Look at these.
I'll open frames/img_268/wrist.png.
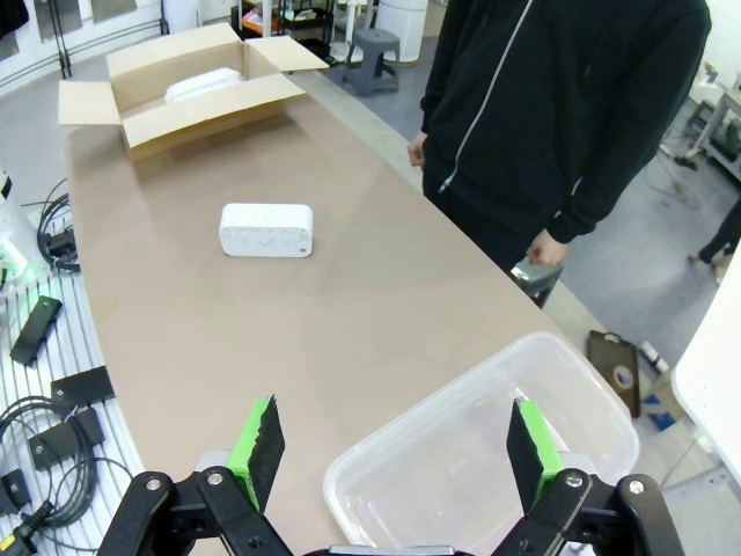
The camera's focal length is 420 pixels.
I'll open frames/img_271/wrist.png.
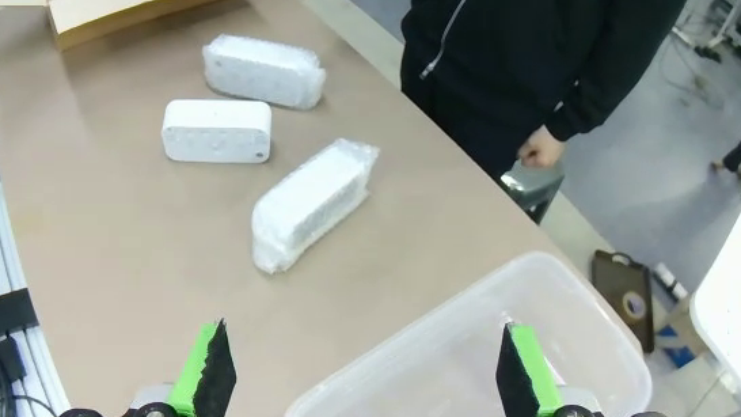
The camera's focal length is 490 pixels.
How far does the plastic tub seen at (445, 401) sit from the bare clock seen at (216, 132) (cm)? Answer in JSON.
{"result_cm": 40.4}
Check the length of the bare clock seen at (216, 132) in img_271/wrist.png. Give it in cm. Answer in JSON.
{"result_cm": 13.5}
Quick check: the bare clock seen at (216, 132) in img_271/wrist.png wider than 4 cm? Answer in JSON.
{"result": true}
